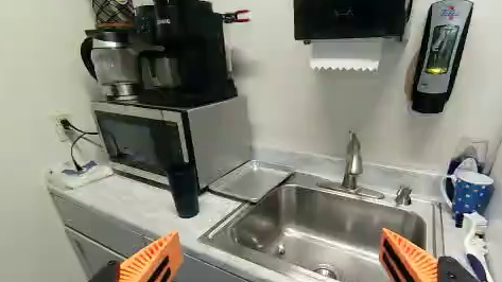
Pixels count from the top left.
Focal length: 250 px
Input: Which is at a greater distance from the camera, the steel sink or the brush? Answer in JSON.
Output: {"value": "steel sink"}
Input: What is the direct line distance between the microwave and the steel sink in centimetres? Answer in JSON.
Output: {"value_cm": 75.5}
Input: Report the longest visible dimension of the tall black cup. Give it in centimetres. Answer in JSON.
Output: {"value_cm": 17.3}
Input: How wide should I open the fingers to get around the tall black cup in centimetres? Answer in JSON.
Output: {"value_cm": 8.3}
Input: In terms of depth, which comes first from the camera: the shallow metal tray or the blue dotted mug? Answer in JSON.
Output: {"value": "blue dotted mug"}
Input: Please report the distance between the lens and the coffee maker. Give it in centimetres. Answer in JSON.
Output: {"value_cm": 87.4}
Input: Between the brush and the coffee maker, how far is it in centimetres? Answer in JSON.
Output: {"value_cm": 106.7}
